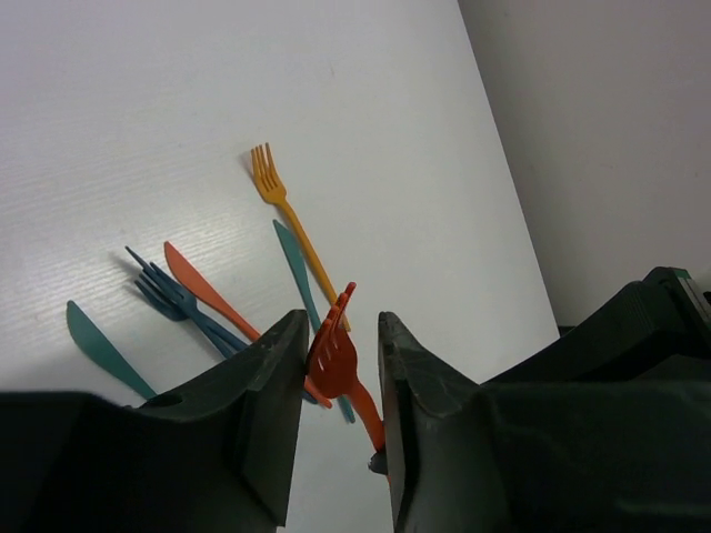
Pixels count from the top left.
depth offset the point at (363, 113) relative to the point at (223, 386) (centimeters) = 35.5
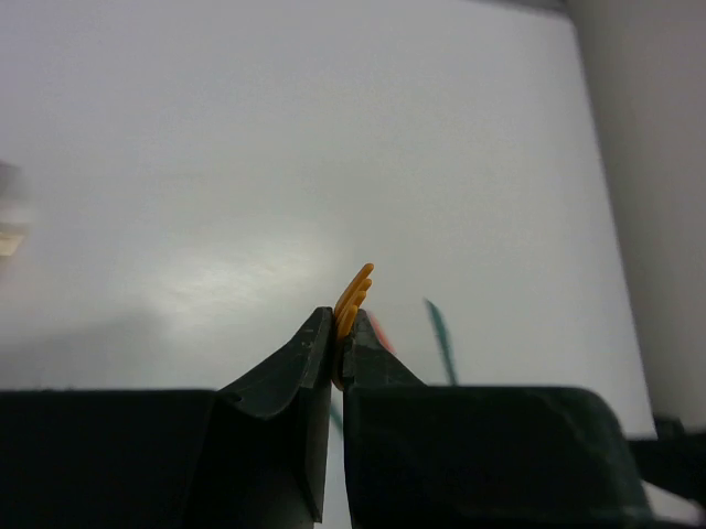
depth offset the point at (406, 25) relative to the point at (40, 300) (centimeters) = 18.9
